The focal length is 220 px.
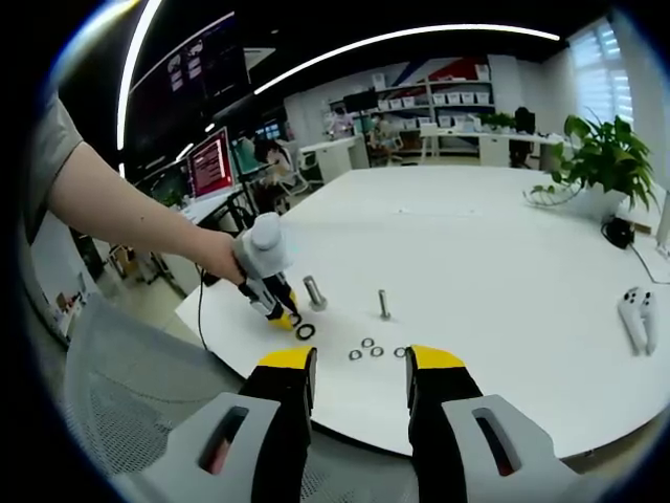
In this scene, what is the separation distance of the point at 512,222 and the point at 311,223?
62.5 centimetres

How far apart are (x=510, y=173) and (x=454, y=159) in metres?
3.756

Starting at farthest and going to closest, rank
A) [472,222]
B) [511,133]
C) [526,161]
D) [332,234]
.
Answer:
[526,161] > [511,133] > [332,234] > [472,222]

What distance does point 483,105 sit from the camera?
3.565m

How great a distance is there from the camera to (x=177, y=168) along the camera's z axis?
11.793ft

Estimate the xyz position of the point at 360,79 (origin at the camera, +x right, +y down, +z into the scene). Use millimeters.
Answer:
(219, -4575, 4616)

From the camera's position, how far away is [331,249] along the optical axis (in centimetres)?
56.2

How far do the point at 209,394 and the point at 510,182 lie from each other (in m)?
1.136

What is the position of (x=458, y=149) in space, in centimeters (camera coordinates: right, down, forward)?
(242.6, -233.1, 430.7)

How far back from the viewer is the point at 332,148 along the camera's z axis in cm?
347.7

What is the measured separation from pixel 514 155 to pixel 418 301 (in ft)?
11.589

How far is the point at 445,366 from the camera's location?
0.260ft

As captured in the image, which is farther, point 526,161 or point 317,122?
point 317,122

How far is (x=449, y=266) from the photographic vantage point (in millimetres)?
410

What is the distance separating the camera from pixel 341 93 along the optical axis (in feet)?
16.392

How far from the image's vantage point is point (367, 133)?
386.2 cm

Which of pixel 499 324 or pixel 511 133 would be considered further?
pixel 511 133

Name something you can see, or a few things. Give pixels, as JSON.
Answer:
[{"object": "white controller", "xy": [638, 314]}, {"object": "potted plant", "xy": [602, 157]}]
